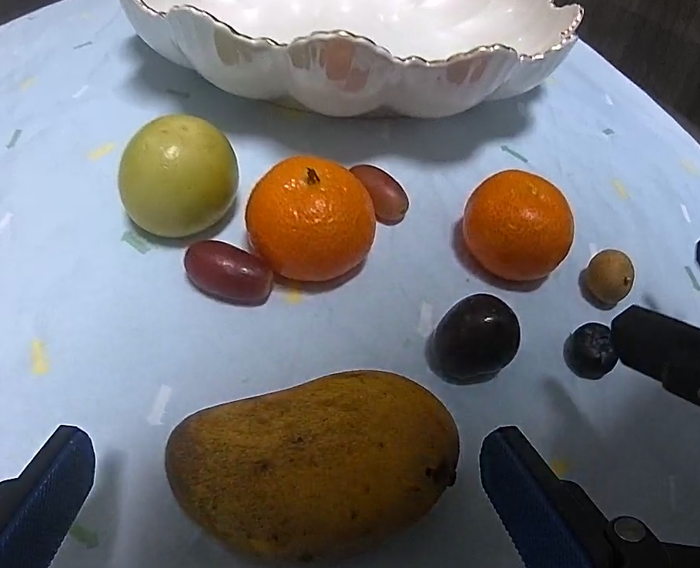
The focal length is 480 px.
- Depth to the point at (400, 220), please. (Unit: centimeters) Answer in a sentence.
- The depth of the point at (400, 220) is 19.6 centimeters.
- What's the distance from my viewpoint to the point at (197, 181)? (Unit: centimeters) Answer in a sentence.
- The distance between the camera and the point at (197, 181) comes out to 15.8 centimeters.
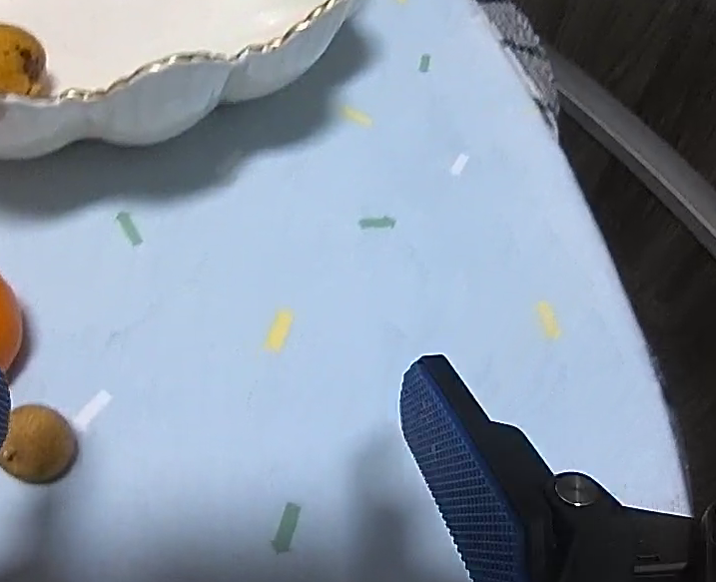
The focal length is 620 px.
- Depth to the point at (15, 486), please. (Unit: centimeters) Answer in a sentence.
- The depth of the point at (15, 486) is 14.8 centimeters.
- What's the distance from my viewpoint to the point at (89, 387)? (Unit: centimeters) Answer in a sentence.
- The distance between the camera and the point at (89, 387) comes out to 17.0 centimeters.
